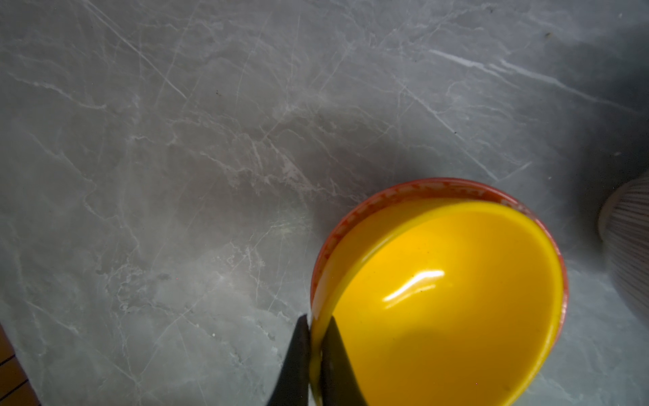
the camera and the spot at pixel (270, 285) less than 0.25 meters apart?
=> yes
the camera and the spot at pixel (144, 294) less than 0.3 meters apart?
=> yes
the camera and the spot at pixel (485, 299) less than 0.2 meters apart?
=> yes
the camera and the spot at pixel (398, 35) less than 0.18 meters apart?
=> yes
the camera and the spot at pixel (242, 60) less than 0.062 meters apart?
=> no
the camera and the spot at pixel (115, 187) less than 0.1 meters apart?
=> no
Looking at this photo, what's the depth of the spot at pixel (262, 177)? Measure in m. Digits only.
=> 0.167
